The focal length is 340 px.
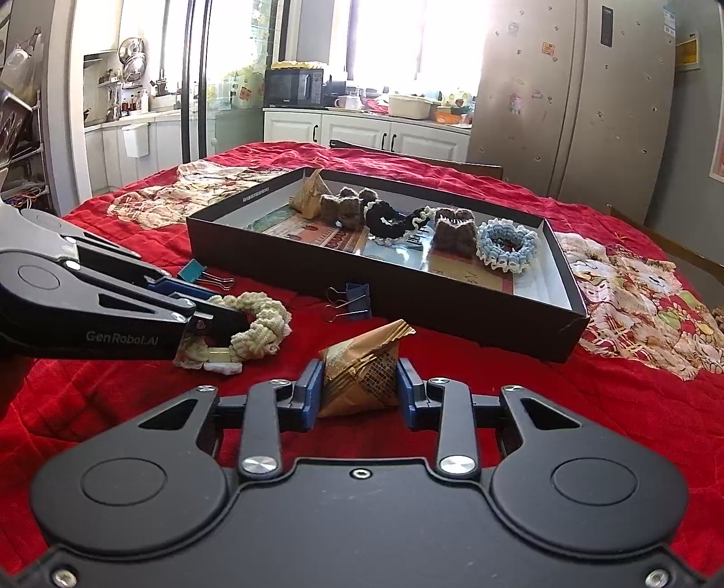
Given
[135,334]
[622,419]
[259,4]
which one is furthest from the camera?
[259,4]

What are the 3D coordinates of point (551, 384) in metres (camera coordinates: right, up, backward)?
(0.122, -0.064, -0.184)

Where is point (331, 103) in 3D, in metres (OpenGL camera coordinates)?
(-0.187, 1.160, -1.936)

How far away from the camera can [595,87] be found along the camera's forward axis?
96.3cm

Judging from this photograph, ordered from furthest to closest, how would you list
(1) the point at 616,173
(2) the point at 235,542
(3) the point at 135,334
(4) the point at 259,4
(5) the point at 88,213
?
(4) the point at 259,4, (1) the point at 616,173, (5) the point at 88,213, (3) the point at 135,334, (2) the point at 235,542

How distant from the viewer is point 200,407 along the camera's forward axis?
74mm

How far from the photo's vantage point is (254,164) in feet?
1.920

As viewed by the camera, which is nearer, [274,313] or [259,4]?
[274,313]

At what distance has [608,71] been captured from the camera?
89.9 centimetres

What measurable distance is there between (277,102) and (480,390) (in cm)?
228.3

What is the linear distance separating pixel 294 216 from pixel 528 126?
1278 mm

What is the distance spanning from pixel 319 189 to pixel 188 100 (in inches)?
69.70

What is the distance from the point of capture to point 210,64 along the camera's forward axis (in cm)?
155.2

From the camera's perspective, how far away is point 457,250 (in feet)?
1.029

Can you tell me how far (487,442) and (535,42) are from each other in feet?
4.988

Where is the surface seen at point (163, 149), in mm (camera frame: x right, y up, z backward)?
(-1599, 1096, -2241)

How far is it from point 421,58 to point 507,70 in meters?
1.024

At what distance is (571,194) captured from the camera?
48.16 inches

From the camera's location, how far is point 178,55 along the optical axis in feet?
8.290

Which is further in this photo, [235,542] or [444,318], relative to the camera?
[444,318]

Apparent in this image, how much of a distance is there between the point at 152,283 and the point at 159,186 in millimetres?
385

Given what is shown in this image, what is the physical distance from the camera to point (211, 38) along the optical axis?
57.19 inches
